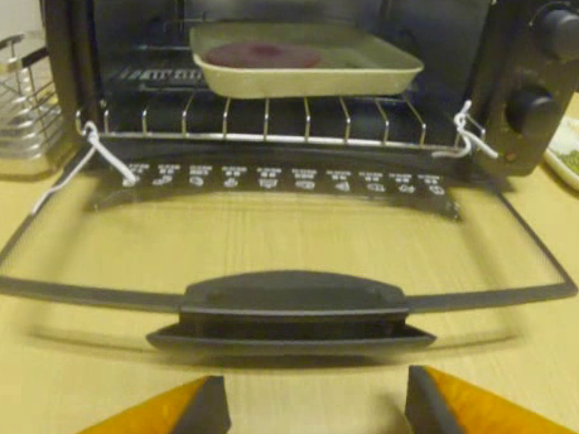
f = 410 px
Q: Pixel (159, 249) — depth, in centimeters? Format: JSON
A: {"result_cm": 22.6}
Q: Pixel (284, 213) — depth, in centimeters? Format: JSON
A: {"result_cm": 25.7}
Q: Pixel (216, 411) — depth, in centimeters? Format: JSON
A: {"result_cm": 13.1}
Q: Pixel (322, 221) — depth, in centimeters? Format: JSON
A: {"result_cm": 25.3}
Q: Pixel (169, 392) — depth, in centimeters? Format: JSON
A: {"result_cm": 12.7}
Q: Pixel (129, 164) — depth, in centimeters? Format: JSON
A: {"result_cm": 25.2}
